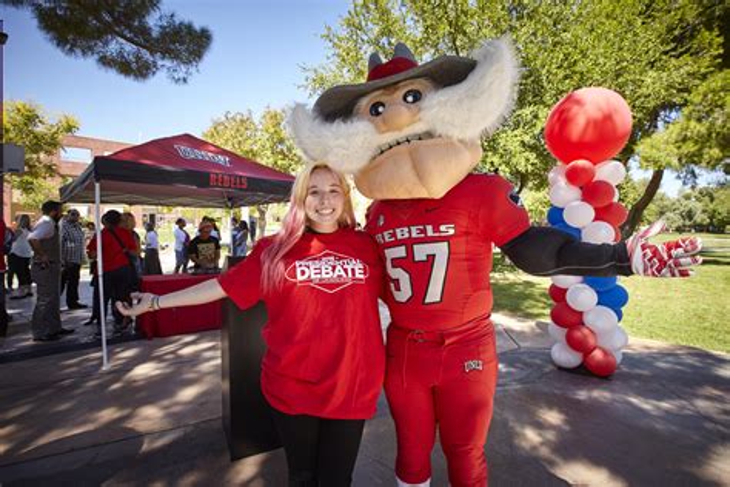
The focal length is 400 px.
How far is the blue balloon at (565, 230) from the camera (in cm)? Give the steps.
Edges: (551, 225), (580, 239)
True size ~ 30.3 cm
Apparent size = sqrt((580 - 551)**2 + (239 - 225)**2) = 32 px
Distance = focal length * true size / apparent size = 400 * 30.3 / 32 = 378.8 cm
